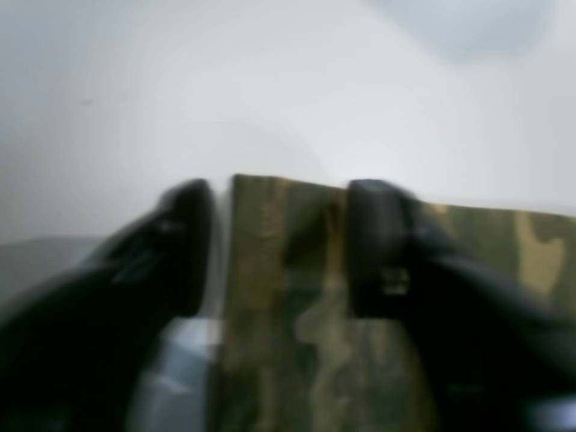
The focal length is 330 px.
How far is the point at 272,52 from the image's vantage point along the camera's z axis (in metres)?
0.12

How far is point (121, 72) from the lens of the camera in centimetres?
11.2

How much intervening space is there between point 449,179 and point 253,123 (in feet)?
0.24

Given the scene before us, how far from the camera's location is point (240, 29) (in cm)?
11.6

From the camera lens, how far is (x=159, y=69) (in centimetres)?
11.3

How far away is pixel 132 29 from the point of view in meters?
0.11

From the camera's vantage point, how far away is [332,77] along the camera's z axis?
0.12 m

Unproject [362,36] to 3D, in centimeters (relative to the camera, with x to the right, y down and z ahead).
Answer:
(2.7, -6.6, 12.0)

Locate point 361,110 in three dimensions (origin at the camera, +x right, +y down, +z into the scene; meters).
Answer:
(0.026, -0.038, 0.117)

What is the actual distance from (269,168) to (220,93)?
0.03m

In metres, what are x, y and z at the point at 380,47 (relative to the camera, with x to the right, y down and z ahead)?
(0.034, -0.062, 0.120)

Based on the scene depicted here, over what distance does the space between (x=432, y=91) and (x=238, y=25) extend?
7.4 cm

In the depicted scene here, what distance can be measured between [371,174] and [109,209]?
0.09 meters

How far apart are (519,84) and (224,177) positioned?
11.7 centimetres

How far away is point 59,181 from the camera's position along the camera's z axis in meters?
0.11

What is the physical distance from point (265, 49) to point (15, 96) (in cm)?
8.7

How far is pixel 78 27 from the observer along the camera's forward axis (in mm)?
112

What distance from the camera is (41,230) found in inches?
4.16
